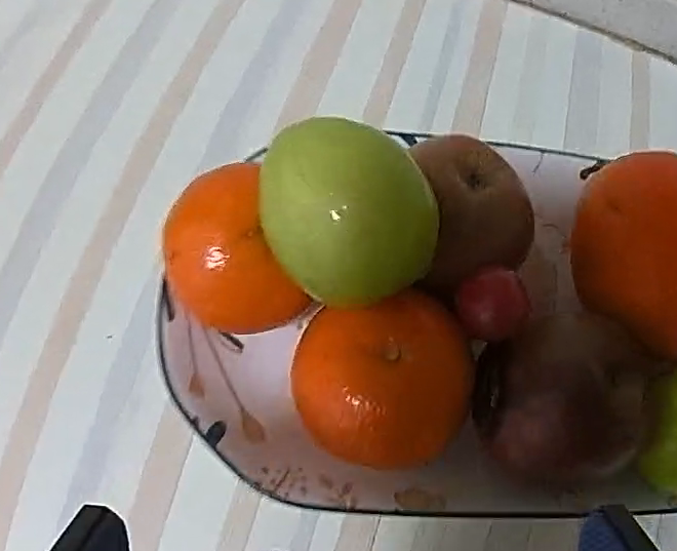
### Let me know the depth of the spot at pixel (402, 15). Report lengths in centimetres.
33.8 cm or so.

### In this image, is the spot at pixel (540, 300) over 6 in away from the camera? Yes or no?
yes

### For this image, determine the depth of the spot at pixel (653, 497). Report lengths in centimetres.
That's 21.3 cm.

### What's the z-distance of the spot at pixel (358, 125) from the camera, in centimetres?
The camera is 18.7 cm from the spot at pixel (358, 125).

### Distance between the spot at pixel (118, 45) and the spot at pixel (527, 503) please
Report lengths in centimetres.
About 30.8 cm.

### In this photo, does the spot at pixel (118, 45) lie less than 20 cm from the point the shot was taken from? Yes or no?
no

